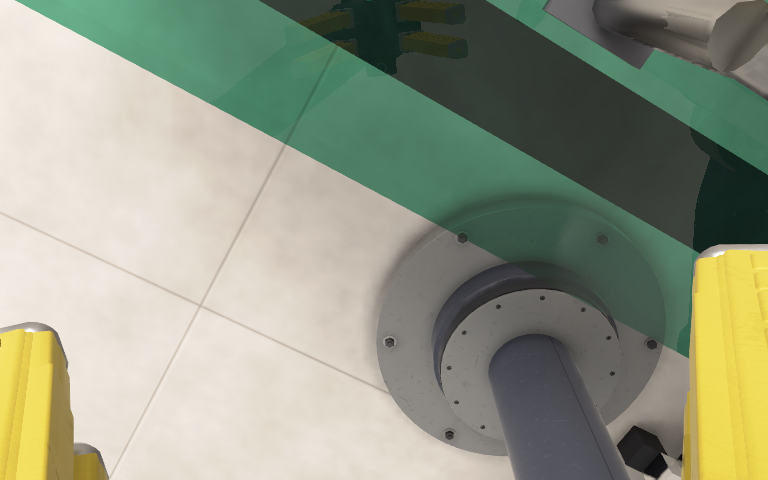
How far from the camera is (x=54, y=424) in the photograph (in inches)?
4.27

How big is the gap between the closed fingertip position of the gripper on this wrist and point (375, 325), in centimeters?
119.4

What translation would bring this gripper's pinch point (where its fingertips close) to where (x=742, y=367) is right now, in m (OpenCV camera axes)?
(0.050, -0.010, -0.048)

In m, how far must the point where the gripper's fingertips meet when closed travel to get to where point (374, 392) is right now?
1.28

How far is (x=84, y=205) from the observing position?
122.7cm

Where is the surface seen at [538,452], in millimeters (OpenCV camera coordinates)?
(208, 286, 934)

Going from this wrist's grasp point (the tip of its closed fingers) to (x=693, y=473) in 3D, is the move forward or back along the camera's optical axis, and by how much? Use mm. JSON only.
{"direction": "back", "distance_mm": 54}

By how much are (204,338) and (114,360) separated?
187mm

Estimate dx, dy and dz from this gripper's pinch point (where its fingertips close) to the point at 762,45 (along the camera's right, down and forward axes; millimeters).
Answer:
(121, -90, 77)

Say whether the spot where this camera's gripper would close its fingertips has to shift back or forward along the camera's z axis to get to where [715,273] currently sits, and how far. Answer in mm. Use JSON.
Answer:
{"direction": "back", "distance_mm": 21}

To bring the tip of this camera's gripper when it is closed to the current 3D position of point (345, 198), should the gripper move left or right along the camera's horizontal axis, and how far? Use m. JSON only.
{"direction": "left", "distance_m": 0.068}

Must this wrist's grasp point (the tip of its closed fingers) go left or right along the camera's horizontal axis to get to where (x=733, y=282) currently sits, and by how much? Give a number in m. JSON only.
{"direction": "right", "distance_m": 0.060}

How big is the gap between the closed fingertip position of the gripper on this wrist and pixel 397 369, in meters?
1.19

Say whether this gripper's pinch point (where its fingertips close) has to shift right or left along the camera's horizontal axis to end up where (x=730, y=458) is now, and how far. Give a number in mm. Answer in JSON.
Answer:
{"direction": "right", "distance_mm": 42}

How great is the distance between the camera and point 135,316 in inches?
51.82

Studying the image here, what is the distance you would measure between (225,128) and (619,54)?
0.91m

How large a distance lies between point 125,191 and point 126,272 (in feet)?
0.52

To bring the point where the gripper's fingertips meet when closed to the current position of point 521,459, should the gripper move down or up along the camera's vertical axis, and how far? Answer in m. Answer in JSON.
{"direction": "down", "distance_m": 0.276}

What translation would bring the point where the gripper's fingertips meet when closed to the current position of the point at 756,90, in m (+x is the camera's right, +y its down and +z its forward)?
(0.127, -0.079, 0.091)

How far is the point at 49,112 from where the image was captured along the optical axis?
1161 mm
